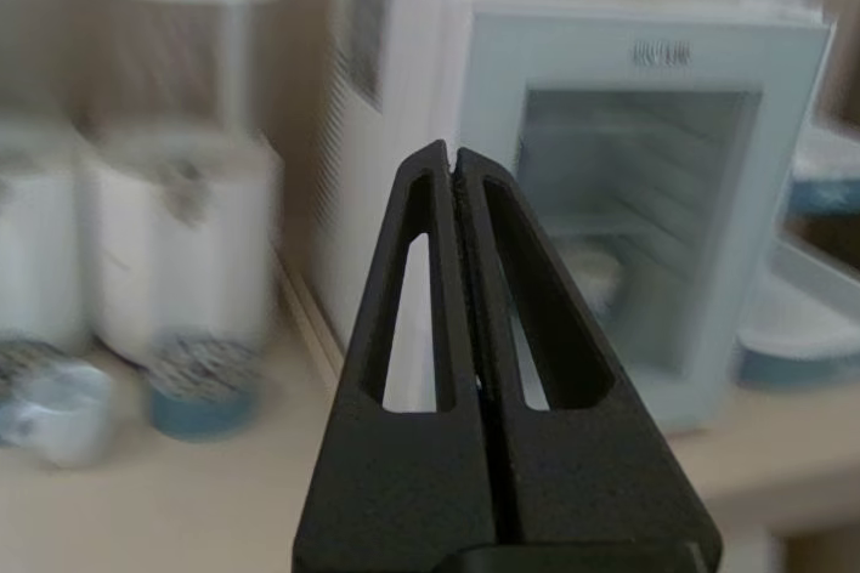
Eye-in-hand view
- width of the cup at pixel (56, 417) in scene: 9.7 cm
